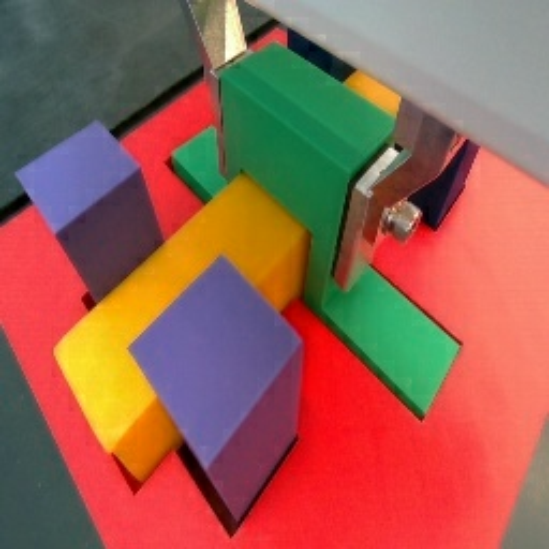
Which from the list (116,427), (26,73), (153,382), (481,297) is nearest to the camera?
(153,382)

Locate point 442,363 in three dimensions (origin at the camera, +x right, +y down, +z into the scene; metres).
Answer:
(0.070, 0.026, 0.134)

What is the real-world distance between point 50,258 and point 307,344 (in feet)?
0.42

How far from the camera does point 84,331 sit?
0.370 feet

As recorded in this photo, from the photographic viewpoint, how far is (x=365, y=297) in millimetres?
152

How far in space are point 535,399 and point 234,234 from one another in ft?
0.40

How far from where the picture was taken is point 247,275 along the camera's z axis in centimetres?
12.1

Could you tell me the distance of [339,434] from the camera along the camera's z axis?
0.400ft

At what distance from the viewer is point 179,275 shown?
0.12m

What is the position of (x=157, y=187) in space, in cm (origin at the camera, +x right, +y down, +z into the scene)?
(-6.1, -3.7, 18.5)

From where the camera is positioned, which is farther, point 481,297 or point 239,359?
point 481,297

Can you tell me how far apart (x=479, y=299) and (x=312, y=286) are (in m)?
0.07

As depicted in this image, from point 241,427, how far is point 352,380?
0.234 ft

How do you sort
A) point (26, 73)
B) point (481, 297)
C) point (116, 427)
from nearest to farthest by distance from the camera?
1. point (116, 427)
2. point (481, 297)
3. point (26, 73)

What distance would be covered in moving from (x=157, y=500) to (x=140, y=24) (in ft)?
1.00

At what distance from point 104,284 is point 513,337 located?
0.531ft

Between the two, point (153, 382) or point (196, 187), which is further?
point (196, 187)

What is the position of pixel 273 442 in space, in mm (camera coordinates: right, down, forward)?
(2, 36, 96)

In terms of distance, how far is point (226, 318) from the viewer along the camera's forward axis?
0.08 meters

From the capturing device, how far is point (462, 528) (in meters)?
0.11

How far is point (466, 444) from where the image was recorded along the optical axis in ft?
0.39

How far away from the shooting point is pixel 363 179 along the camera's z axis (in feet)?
0.35

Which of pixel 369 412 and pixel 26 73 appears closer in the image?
pixel 369 412
